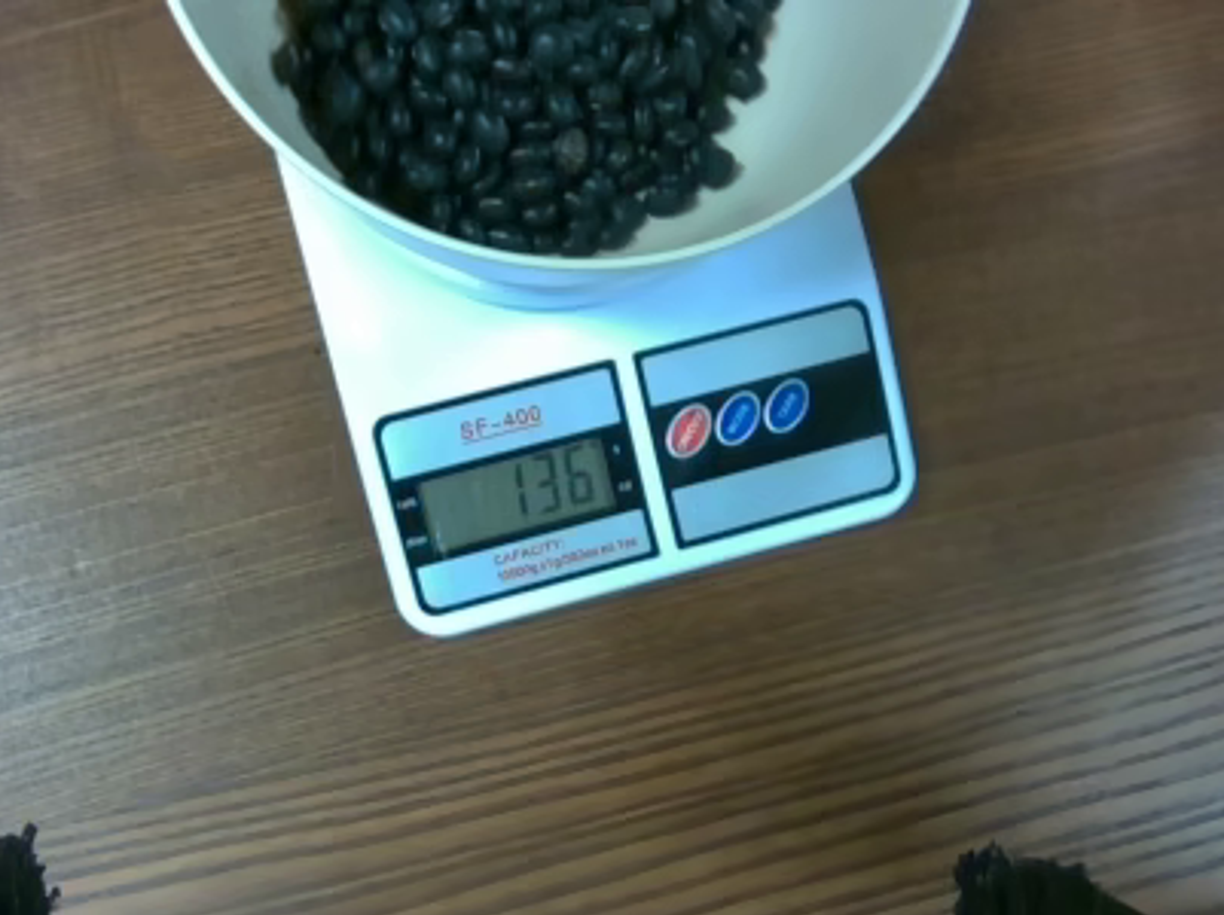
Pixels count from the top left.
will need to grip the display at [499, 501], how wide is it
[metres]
approx. 0.020 m

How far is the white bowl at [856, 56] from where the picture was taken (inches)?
approx. 8.7 in

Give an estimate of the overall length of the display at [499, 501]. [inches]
approx. 2.0 in

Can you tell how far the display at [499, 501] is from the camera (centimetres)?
approx. 27.0 cm

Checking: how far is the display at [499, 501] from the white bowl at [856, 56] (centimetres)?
approx. 13.7 cm

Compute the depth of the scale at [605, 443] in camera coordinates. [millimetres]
approx. 272 mm

